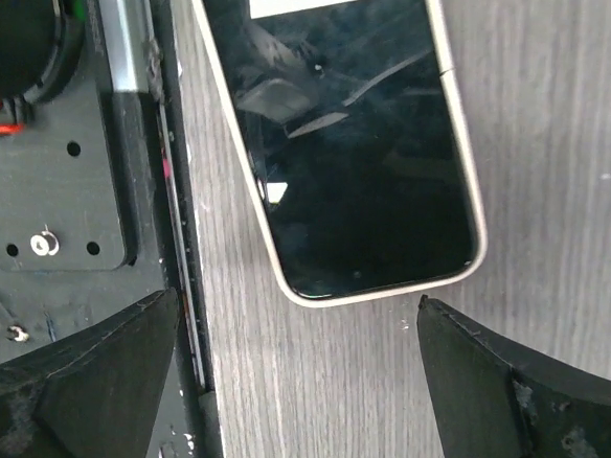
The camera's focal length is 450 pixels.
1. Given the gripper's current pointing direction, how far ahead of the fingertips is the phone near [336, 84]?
5.7 cm
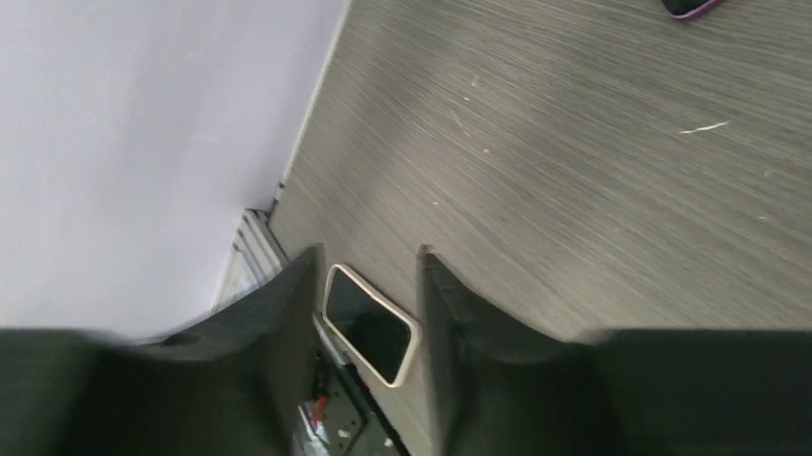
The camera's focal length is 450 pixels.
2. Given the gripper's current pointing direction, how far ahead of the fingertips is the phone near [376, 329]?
12.3 cm
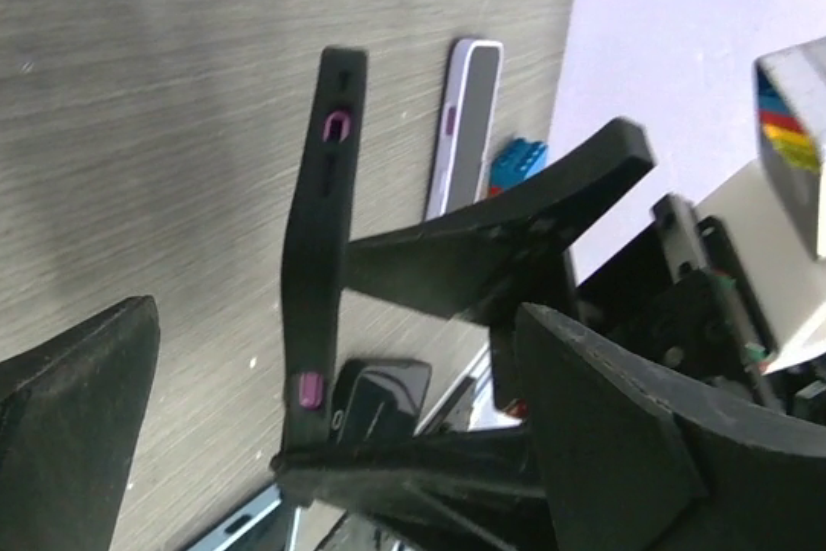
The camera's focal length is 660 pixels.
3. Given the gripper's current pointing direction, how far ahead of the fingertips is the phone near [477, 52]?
29.4 cm
